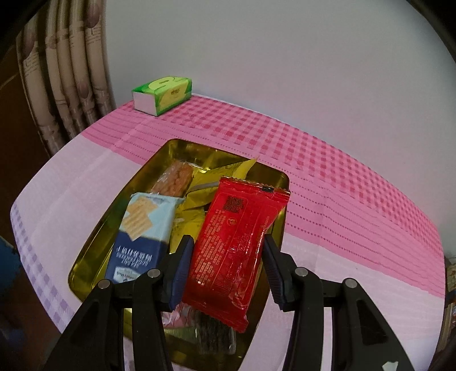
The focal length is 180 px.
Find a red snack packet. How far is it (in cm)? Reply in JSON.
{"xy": [242, 210], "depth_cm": 12.8}
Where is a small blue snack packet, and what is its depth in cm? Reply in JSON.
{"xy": [140, 246], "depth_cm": 14.4}
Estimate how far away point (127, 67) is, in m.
0.473
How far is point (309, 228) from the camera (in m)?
0.230
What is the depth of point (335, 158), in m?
0.352
